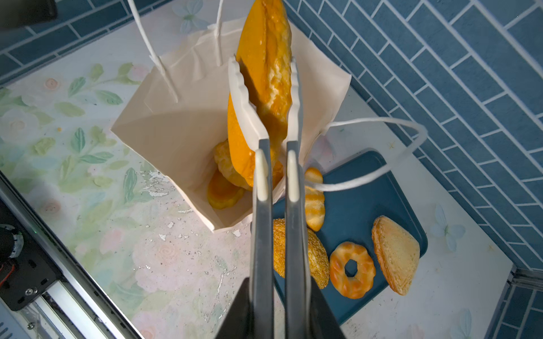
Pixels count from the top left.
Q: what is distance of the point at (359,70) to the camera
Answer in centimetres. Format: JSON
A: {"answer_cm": 51.1}
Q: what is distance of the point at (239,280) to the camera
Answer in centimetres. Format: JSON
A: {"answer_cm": 38.9}
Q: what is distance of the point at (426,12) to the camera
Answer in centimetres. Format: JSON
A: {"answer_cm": 35.2}
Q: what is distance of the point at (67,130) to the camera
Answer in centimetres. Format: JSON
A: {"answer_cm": 38.2}
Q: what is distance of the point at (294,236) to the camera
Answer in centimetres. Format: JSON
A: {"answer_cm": 7.3}
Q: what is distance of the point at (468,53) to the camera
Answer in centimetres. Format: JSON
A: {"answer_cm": 34.6}
